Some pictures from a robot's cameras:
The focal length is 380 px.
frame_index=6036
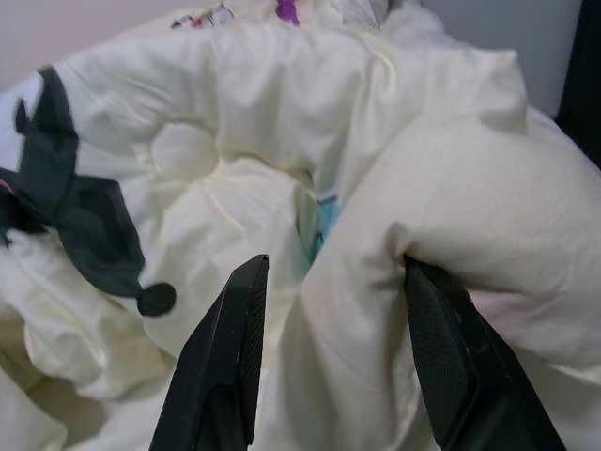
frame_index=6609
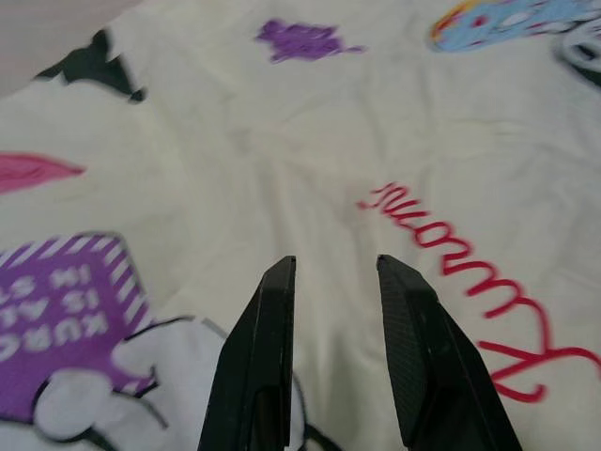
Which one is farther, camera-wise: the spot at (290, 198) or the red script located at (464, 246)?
the spot at (290, 198)

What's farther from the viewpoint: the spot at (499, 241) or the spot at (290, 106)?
the spot at (290, 106)

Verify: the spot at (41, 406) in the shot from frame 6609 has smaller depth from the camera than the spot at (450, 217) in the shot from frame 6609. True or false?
true

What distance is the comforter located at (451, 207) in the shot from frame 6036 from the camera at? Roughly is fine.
9 cm

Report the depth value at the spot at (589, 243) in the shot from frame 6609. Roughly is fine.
16 cm

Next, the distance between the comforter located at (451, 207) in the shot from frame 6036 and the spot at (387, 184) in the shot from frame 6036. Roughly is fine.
2 cm

